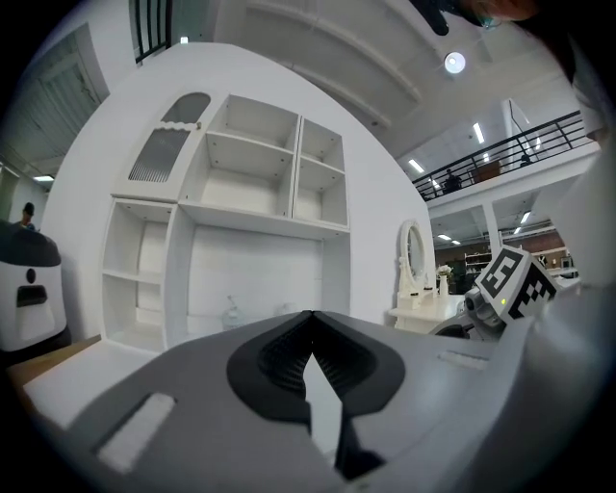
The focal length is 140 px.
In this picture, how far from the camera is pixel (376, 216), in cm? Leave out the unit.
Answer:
112.5
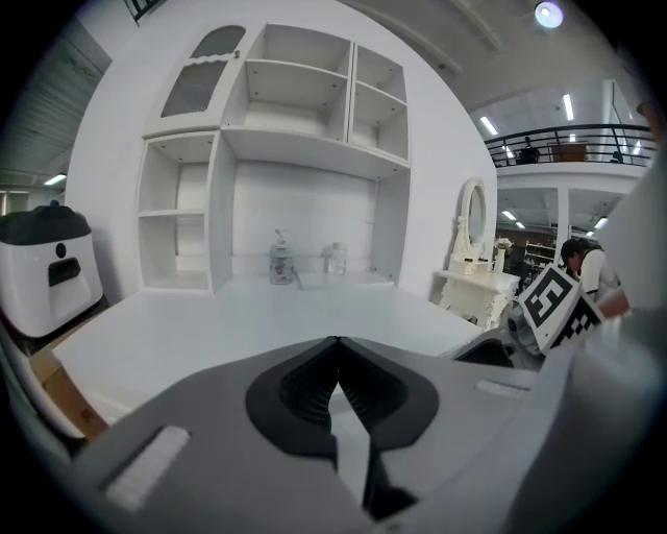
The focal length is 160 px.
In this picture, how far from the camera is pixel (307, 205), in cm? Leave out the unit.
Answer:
68.0
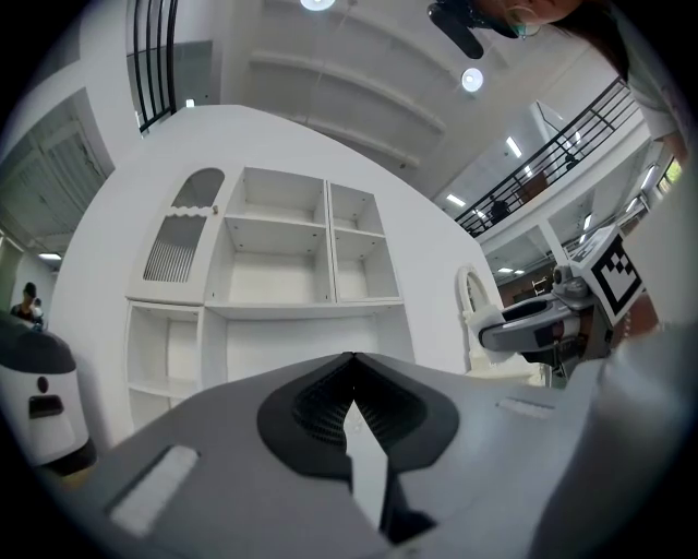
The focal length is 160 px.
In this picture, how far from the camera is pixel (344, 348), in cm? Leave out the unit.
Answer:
71.2
